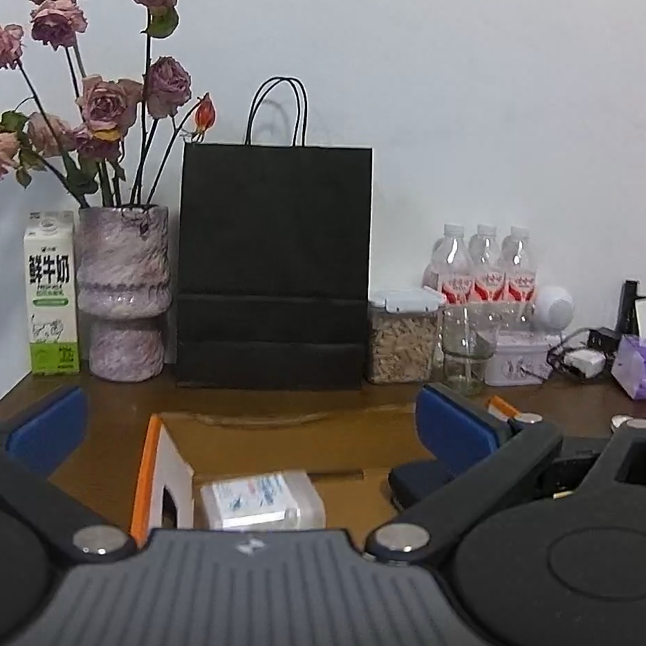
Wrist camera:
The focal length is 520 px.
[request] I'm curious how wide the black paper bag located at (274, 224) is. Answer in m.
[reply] Just about 0.25 meters.
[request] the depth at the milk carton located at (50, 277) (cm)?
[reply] I'd estimate 68 centimeters.
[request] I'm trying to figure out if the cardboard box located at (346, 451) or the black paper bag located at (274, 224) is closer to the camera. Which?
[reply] It's the cardboard box.
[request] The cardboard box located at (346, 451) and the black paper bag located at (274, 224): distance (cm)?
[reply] Straight line: 32 centimeters.
